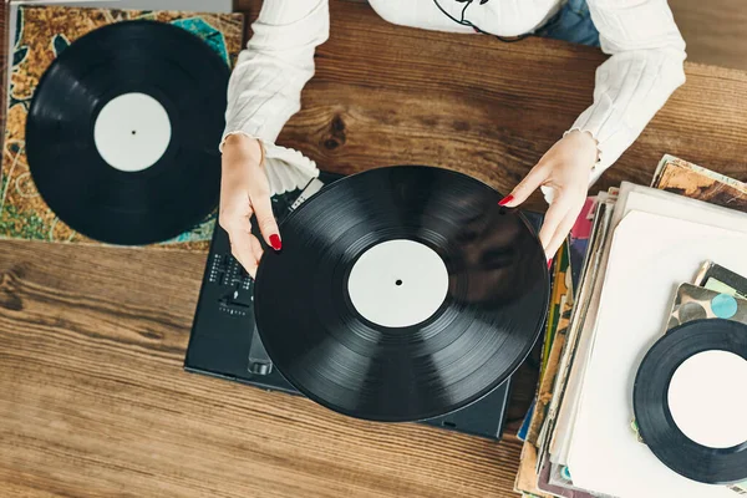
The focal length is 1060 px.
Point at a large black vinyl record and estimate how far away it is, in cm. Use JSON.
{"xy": [402, 294], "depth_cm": 110.6}
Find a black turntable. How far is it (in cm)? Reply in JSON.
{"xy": [247, 350], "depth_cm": 130.0}
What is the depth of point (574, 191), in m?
1.14
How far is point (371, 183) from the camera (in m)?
1.09
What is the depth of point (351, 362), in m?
1.09
